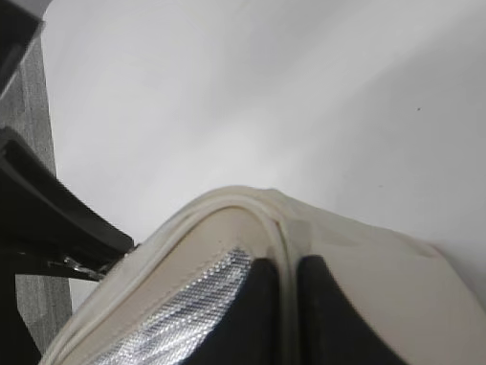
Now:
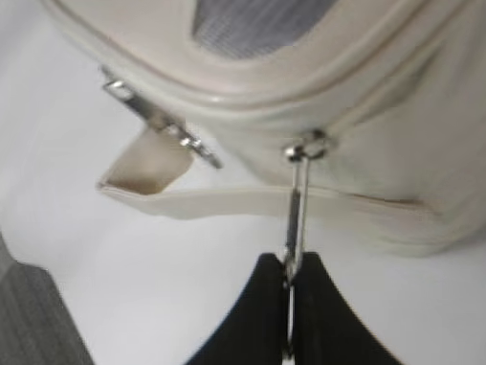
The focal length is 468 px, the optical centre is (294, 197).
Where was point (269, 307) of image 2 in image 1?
on the gripper
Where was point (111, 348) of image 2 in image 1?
out of view
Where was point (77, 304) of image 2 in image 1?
out of view
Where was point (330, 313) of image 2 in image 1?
on the gripper
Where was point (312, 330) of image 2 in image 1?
on the gripper
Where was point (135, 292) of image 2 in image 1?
out of view
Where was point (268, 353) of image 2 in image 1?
on the gripper
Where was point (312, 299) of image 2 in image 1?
on the gripper
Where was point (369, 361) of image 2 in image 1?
on the gripper
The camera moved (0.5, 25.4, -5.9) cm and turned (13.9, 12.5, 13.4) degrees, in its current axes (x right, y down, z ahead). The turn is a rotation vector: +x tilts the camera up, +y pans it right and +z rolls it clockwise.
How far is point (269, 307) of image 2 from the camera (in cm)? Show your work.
Same point in image 1: it moves with the camera, so can't triangulate
Depth: about 9.2 cm
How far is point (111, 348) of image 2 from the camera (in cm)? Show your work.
Same point in image 1: out of view, so can't triangulate
Depth: about 21.6 cm
